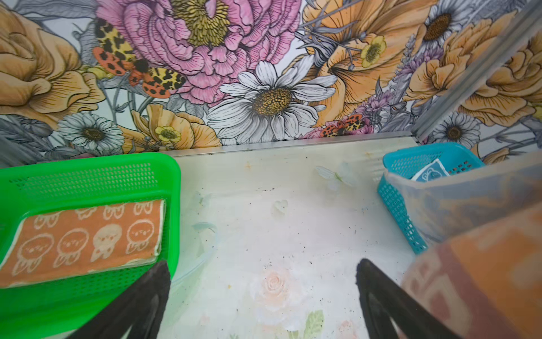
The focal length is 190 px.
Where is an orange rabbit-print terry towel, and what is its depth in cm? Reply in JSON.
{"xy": [70, 243], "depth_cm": 36.2}
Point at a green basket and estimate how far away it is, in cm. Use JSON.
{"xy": [46, 308], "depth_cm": 31.9}
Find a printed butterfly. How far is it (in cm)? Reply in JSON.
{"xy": [115, 57], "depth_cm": 35.4}
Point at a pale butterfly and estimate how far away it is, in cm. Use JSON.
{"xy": [345, 177], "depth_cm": 53.7}
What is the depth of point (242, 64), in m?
0.41
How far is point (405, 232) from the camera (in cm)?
44.6
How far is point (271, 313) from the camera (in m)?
0.35
